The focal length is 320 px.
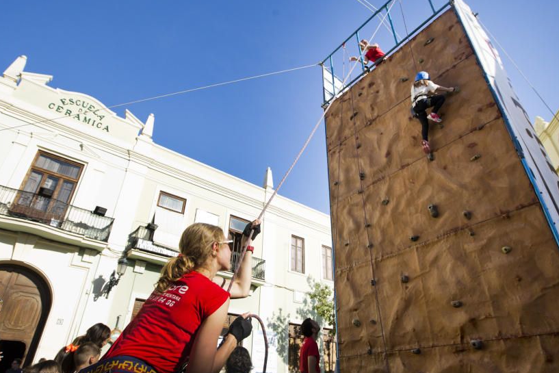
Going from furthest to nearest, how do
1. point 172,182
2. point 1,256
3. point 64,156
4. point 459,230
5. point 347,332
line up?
1. point 172,182
2. point 64,156
3. point 1,256
4. point 347,332
5. point 459,230

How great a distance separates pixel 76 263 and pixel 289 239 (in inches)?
331

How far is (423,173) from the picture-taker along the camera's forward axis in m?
3.48

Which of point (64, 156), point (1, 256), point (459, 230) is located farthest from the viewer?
point (64, 156)

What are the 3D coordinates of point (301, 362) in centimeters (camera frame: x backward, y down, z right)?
(-406, 229, 29)

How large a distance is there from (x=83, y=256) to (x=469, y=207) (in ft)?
34.9

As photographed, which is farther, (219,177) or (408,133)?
(219,177)

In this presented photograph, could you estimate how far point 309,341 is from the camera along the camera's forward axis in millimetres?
3986

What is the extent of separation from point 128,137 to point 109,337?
34.2 feet

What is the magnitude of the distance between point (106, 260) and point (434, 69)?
10396mm

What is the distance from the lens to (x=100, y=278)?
32.2 feet

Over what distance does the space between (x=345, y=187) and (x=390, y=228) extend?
106 cm

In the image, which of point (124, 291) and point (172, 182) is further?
point (172, 182)

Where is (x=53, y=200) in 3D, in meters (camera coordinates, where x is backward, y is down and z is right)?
(-9.99, 0.46, -7.06)

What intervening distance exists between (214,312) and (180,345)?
0.18 metres

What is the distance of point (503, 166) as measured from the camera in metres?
2.82

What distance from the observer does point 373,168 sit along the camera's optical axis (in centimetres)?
414

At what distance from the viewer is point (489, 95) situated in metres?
3.20

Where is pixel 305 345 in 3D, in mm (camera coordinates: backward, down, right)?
(-3991, 2039, 334)

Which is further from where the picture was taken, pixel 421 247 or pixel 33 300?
pixel 33 300

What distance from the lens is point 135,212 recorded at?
37.5ft

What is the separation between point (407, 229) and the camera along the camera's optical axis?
3.41 metres

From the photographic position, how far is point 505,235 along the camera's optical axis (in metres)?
2.62
